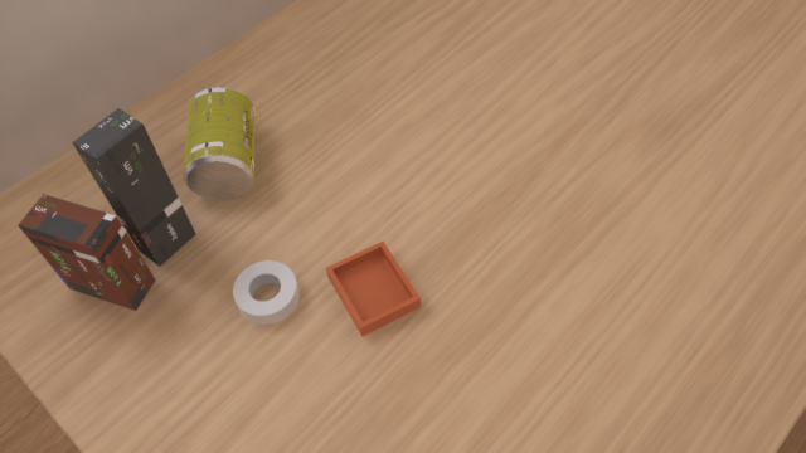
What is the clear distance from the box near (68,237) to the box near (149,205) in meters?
0.015 m.
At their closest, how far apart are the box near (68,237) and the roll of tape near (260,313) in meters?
0.090 m.
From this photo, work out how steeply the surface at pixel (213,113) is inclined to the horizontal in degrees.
1°.
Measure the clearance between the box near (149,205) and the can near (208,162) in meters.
0.028 m.
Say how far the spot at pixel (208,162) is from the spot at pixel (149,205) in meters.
0.081 m.
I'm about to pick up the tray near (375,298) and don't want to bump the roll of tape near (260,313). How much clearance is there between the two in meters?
0.032 m.
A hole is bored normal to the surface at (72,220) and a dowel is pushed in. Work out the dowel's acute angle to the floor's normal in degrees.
0°.
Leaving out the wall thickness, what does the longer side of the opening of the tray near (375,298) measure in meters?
0.068 m.
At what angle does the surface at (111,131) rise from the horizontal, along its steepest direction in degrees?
0°.
